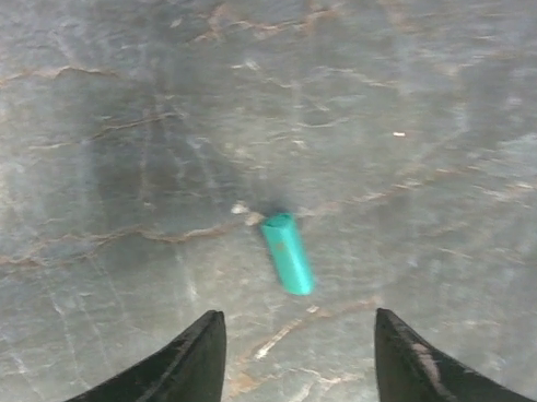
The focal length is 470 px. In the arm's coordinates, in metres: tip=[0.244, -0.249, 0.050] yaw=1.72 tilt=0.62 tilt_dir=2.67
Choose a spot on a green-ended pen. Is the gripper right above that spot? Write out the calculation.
Green-ended pen: at (279, 227)
Where the gripper would land: (259, 274)
Gap right in the image: about 0.007 m
Gap up in the image: about 0.019 m
Image right, in the arm's axes = (cos(yaw), sin(yaw)) = (cos(1.72), sin(1.72)) = (-0.149, 0.989)
Image up, in the arm's axes = (-sin(yaw), cos(yaw)) = (-0.989, -0.149)
Move = gap right * image right + gap up * image up = 0.007 * (-0.149, 0.989) + 0.019 * (-0.989, -0.149) = (-0.020, 0.004) m
New position = tip + move = (0.244, -0.249) + (-0.020, 0.004) = (0.224, -0.245) m
Distance to move = sqrt((-0.020)^2 + 0.004^2) = 0.02040 m
Lined up (within 0.02 m)? 0.02040 >= 0.02, so no
